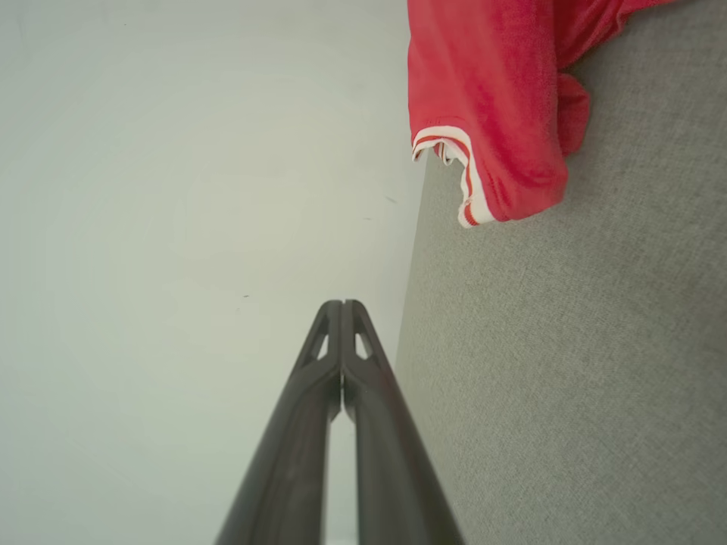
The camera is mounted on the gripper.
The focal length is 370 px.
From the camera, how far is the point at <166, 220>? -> 561mm.
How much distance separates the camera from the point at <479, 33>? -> 144mm.
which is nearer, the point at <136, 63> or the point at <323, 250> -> The point at <136, 63>.
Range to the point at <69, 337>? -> 628mm.
